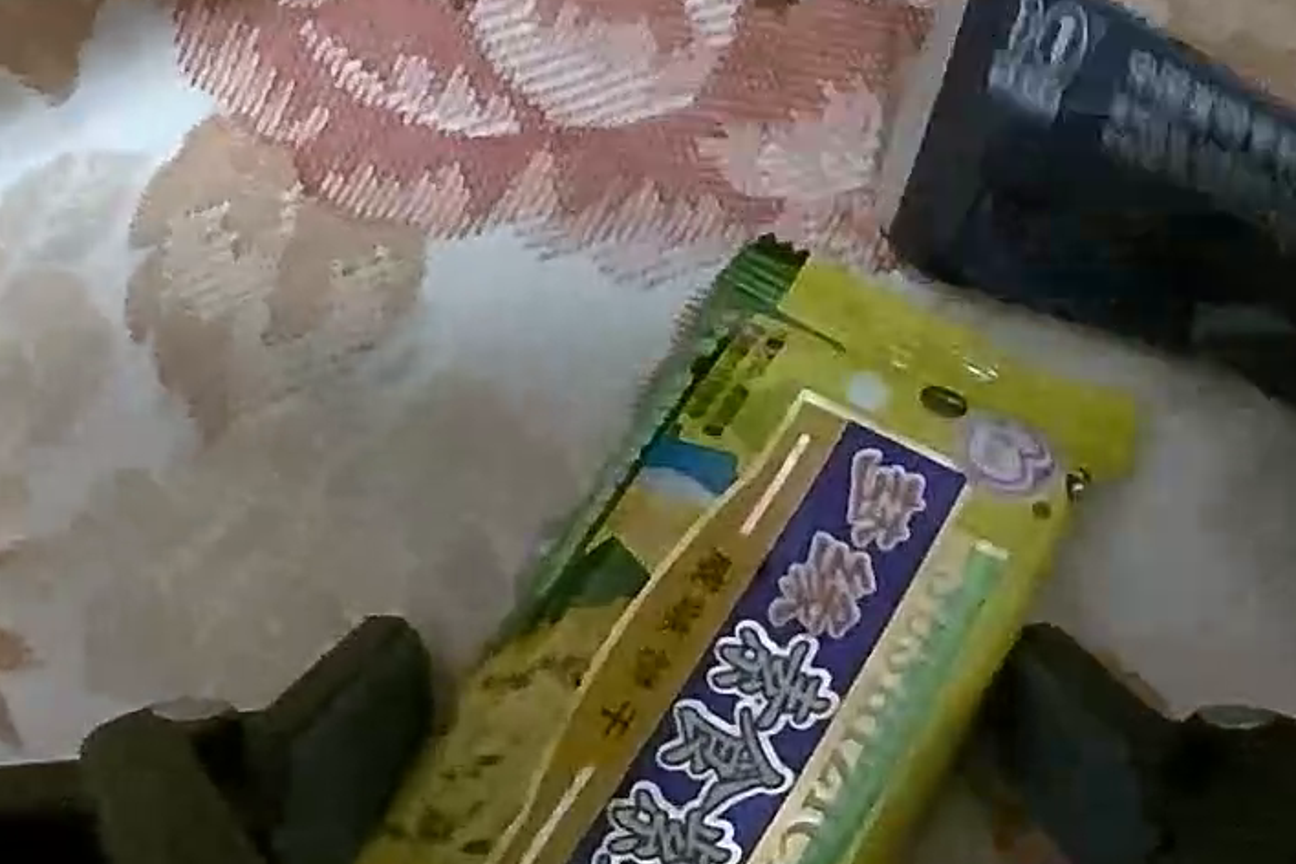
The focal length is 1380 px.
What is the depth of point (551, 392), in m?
0.174
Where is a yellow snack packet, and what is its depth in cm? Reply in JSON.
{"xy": [663, 808], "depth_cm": 13.5}
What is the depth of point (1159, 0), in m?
0.202
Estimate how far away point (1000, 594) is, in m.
0.145
